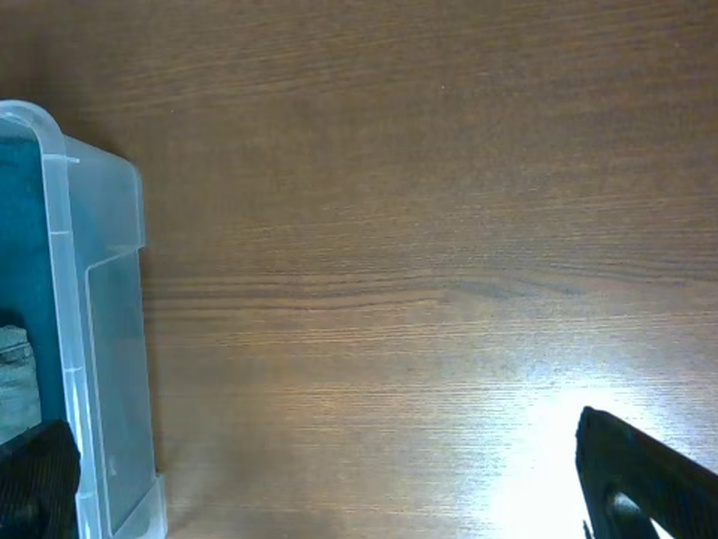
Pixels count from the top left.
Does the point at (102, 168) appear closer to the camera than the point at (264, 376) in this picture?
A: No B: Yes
B

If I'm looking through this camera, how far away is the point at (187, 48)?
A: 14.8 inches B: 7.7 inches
A

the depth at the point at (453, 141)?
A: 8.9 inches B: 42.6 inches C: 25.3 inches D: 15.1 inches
D

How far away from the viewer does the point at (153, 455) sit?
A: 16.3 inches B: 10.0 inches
A

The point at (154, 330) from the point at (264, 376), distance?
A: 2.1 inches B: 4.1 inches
B

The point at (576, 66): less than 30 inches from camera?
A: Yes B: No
A

